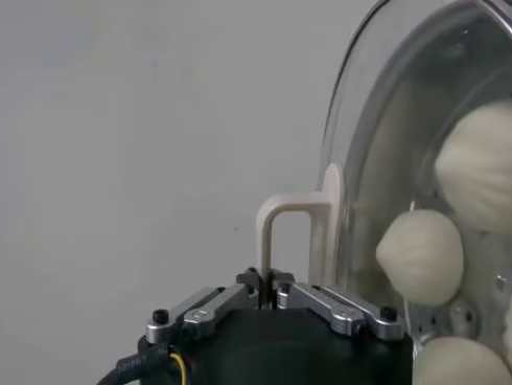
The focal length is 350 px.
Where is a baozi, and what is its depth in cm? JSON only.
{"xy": [420, 249], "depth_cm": 27.2}
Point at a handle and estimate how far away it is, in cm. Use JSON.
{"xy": [320, 203], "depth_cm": 23.5}
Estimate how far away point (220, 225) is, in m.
0.511
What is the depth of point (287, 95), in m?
0.498
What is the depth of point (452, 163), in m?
0.207
